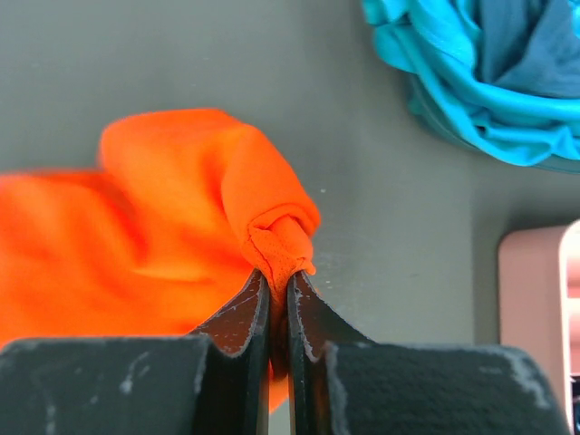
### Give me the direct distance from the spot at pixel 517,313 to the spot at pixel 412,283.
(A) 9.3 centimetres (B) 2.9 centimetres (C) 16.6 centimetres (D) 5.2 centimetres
A

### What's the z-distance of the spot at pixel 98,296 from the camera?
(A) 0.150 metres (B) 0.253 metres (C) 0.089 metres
B

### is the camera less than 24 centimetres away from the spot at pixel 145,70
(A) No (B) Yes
A

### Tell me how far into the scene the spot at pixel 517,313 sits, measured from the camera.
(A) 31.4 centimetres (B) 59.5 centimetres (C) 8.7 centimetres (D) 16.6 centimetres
A

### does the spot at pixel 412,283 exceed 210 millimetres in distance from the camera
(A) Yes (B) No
A

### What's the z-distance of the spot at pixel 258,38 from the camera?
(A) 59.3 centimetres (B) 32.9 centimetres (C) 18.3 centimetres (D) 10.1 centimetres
B

